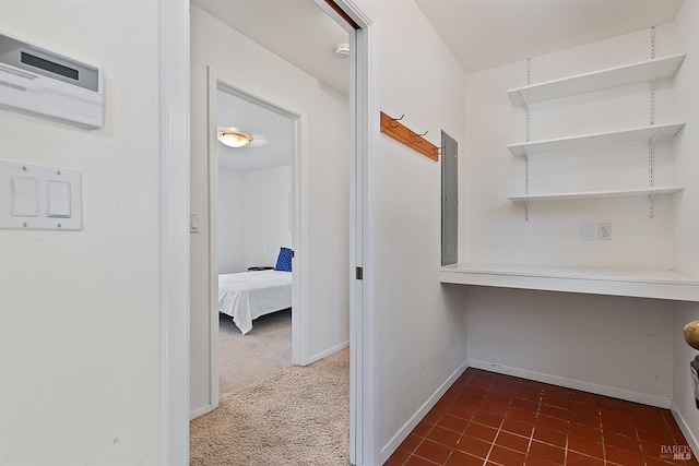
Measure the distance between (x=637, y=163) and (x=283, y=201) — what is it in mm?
5326

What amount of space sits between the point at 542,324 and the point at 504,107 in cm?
178

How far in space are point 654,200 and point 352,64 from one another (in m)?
2.23

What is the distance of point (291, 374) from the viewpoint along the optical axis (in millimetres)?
2773

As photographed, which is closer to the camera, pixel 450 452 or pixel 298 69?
pixel 450 452

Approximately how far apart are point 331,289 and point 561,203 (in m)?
2.05

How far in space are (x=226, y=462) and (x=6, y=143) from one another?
1.72 meters

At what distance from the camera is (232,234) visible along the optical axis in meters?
7.00

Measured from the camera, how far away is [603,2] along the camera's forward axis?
207 centimetres

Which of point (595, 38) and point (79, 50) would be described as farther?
point (595, 38)

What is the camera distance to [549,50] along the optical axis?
2625mm

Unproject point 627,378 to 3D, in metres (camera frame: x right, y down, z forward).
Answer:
(1.94, 1.02, 2.42)

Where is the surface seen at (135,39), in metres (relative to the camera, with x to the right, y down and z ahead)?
(-0.47, -0.42, 0.76)

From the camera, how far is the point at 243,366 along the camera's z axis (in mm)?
2965

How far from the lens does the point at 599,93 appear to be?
250 cm

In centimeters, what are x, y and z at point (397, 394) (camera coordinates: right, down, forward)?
(26, 88, 188)

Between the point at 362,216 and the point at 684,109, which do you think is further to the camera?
the point at 684,109

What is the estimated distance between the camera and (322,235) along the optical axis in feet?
10.5

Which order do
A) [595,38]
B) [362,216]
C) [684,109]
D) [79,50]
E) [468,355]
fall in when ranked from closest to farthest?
[79,50] < [362,216] < [684,109] < [595,38] < [468,355]

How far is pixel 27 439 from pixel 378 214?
140 cm

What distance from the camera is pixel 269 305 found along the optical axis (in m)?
4.18

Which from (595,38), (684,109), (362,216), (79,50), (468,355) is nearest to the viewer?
(79,50)

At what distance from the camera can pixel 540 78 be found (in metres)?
2.73
